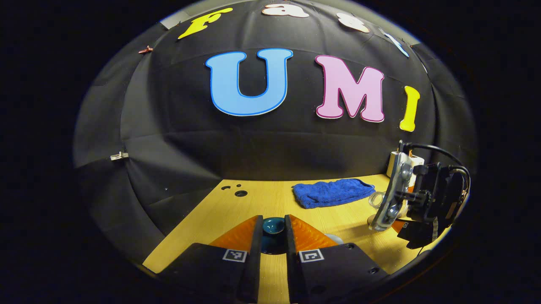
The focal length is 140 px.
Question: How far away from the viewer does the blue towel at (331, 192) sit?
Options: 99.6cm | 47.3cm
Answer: 47.3cm

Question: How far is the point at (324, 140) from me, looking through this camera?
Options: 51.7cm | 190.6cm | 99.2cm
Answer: 51.7cm

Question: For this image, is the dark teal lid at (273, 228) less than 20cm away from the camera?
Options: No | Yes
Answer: Yes

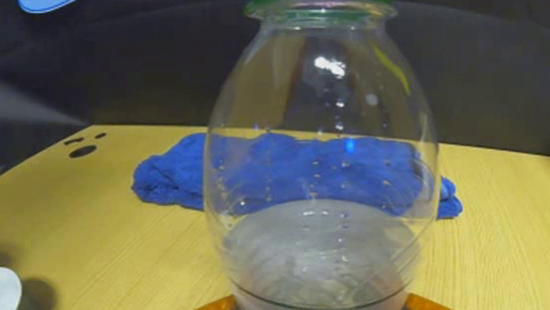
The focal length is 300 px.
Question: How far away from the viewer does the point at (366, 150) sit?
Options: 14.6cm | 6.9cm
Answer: 6.9cm

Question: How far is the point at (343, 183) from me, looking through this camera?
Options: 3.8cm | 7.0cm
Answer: 7.0cm

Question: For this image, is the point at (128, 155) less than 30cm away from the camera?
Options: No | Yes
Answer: No

